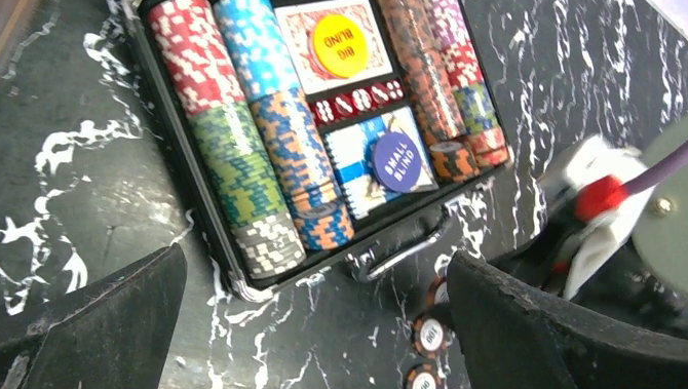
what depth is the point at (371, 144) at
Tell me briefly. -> 34.8 cm.
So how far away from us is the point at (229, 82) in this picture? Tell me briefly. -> Around 27.2 cm.
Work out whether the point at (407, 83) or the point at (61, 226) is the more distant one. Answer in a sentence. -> The point at (407, 83), it's more distant.
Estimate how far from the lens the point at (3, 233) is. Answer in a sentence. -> It's about 23.5 cm away.
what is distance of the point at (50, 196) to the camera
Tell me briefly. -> Maybe 25.0 cm.
